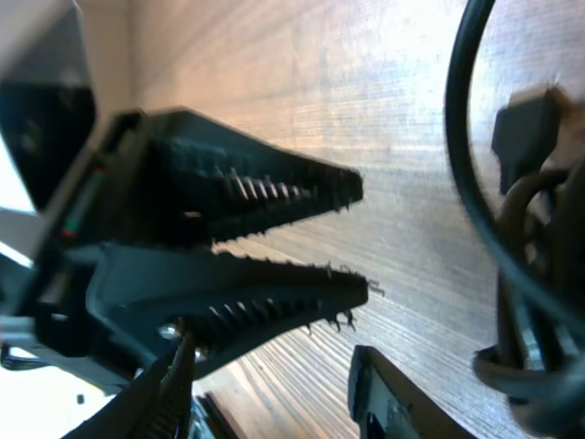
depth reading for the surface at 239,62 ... 38.1cm
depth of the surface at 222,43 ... 41.0cm
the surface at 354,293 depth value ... 12.1cm
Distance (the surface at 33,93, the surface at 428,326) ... 20.8cm
